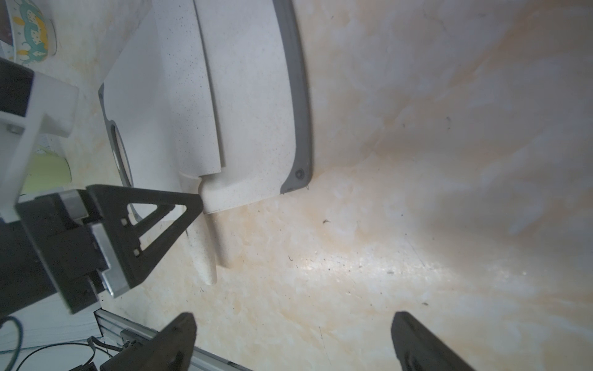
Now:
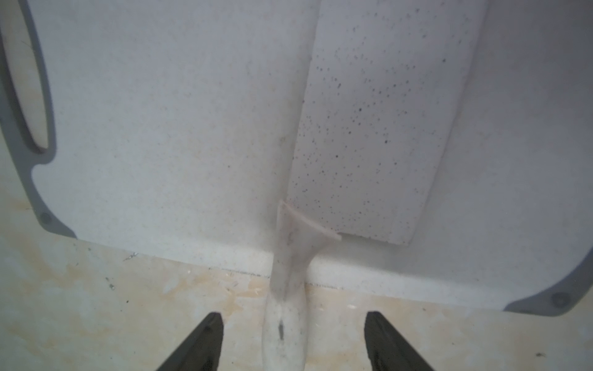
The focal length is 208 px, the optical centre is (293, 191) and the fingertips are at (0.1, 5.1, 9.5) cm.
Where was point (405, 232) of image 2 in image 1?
[221, 164]
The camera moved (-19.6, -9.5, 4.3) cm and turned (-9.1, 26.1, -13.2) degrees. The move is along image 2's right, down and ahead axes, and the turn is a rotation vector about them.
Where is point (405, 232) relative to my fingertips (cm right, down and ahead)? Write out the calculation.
In image 1: (221, 164)
Lens distortion: small
Corrected for the turn = (221, 164) rotated by (9.1, -26.1, 13.2) degrees = (94, 77)
Shift in x = 94 - 405 = -311 px
Pixels from centre = 94 - 293 = -199 px
Depth = (focal length * move right - pixels from centre * move ahead) / shift = (208 * (-19.6) - (-199) * 4.3) / (-311) = (-4076.8 - (-855.7)) / (-311) = -3221.1 / (-311) = 10.4 cm
Right of the camera: about 5.6 cm
Down from the camera: about 1.9 cm
Offset = (right, down, depth) - fingertips = (5.6, 1.9, 10.4) - (0.1, 5.1, 9.5) = (5.5, -3.2, 0.9) cm
Between the fingers? no
